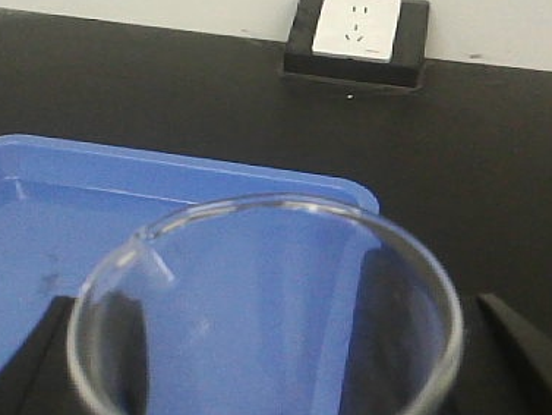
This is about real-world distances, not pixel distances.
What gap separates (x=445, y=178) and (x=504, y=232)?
81 mm

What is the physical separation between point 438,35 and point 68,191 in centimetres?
46.4

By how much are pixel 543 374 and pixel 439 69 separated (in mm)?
752

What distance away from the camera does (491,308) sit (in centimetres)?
10.9

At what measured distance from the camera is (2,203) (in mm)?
563

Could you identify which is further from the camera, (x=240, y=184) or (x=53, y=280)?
(x=240, y=184)

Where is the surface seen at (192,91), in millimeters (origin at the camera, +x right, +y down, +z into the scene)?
(-86, -120, 740)

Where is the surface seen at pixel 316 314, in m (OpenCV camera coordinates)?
(0.007, 0.019, 0.129)

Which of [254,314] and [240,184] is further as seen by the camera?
[240,184]

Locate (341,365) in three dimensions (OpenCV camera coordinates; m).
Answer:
(0.013, 0.031, 0.146)

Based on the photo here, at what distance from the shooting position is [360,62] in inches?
30.08

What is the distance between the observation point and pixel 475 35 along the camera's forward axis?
0.809 meters

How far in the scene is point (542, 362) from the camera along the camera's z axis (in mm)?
93

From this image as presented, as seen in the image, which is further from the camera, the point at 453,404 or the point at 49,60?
the point at 49,60

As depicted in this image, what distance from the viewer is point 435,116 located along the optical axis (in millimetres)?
707

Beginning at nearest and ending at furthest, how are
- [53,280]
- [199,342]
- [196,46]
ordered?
[199,342] → [53,280] → [196,46]

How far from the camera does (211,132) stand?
26.25 inches

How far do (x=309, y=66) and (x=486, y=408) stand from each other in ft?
2.329

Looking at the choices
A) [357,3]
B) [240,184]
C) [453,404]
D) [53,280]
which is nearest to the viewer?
[453,404]

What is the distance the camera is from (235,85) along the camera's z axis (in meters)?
0.753

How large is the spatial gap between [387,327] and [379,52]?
2.248ft

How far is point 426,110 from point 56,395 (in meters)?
0.659

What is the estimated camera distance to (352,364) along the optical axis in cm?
12.0
